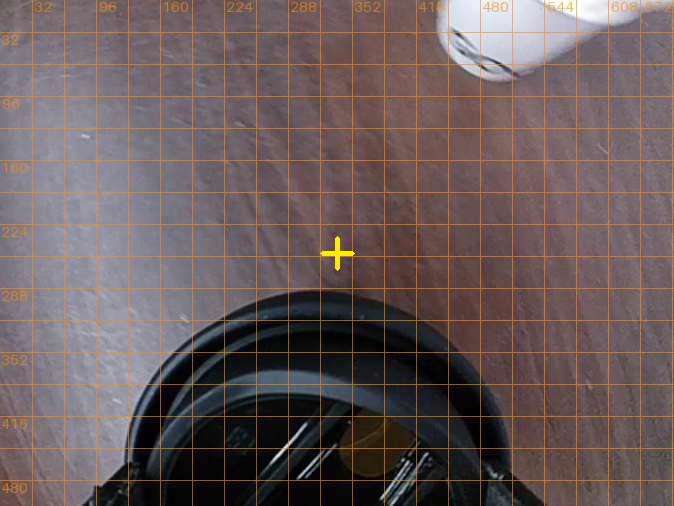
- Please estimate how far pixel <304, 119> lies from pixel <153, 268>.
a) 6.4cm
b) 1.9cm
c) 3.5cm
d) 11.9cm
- d
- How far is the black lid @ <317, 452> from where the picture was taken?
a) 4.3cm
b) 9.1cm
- b
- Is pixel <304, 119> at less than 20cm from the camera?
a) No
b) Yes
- a
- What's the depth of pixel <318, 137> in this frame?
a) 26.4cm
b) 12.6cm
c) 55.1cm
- a
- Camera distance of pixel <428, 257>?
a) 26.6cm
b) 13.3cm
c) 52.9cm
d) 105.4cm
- a
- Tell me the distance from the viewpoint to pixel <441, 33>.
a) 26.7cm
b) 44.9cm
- a
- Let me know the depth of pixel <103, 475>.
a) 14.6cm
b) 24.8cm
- b
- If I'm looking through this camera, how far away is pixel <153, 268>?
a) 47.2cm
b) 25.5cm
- b
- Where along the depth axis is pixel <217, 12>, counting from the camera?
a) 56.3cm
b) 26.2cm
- b
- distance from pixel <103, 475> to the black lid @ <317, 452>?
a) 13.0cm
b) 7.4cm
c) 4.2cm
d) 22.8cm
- d
